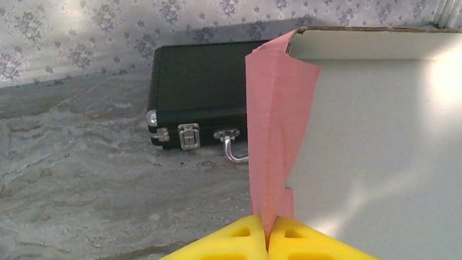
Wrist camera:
For a two-finger grasp, how wide is the silver latch near 188,131? I need it in mm. 25
I need the actual distance from the paper box near 381,129 to the black case near 197,83, not the on-screen one. I need it in mm. 370
Tell which is farther away: the paper box near 381,129 or the black case near 197,83. black case
